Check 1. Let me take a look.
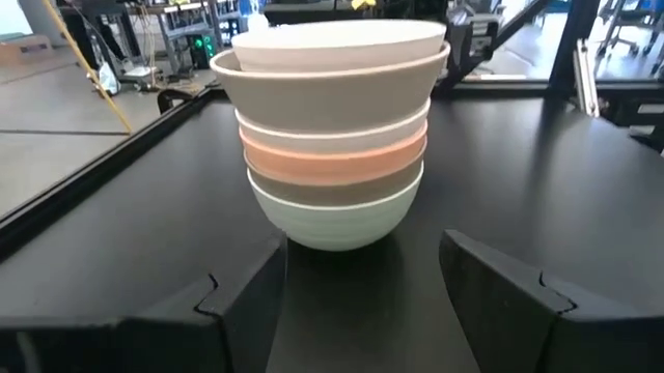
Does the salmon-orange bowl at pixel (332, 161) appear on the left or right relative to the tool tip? The salmon-orange bowl at pixel (332, 161)? left.
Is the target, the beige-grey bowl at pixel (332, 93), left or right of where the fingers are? Left, no doubt.
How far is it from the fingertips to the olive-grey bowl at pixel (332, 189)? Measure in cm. Estimated at 11.9 centimeters.
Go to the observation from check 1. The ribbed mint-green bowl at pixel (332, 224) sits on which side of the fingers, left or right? Confirmed: left.
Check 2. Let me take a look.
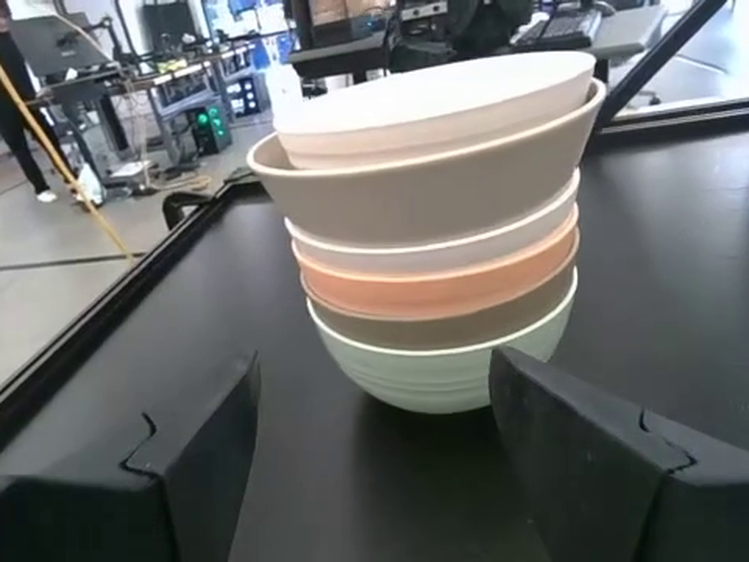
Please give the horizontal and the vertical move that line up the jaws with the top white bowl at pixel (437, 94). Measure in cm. Move 4.7 centimeters to the right and 6.0 centimeters up to align with the top white bowl at pixel (437, 94).
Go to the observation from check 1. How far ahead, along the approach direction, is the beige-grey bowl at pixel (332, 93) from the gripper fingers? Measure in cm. 9.8 centimeters forward.
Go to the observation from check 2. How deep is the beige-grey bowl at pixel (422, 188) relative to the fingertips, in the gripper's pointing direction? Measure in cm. I'd say 9.5 centimeters.
